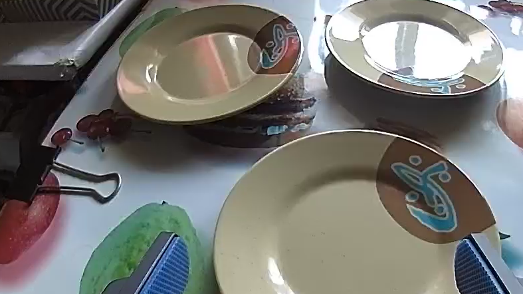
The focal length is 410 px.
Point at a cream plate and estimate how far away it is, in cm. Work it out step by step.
Pixel: (411, 45)
Edge pixels: (327, 25), (502, 65)
Span in the image = √((502 − 327)² + (65 − 25)²) = 180 px
True span ≈ 14.6 cm
Distance = focal length × true span ÷ span in the image = 410 × 14.6 ÷ 180 = 33.3 cm
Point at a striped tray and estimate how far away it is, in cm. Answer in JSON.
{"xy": [90, 6], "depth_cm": 38.3}
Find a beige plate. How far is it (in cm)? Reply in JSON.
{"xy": [337, 237], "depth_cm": 21.3}
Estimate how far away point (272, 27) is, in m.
0.332
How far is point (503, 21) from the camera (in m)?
0.384
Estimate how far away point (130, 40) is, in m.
0.353
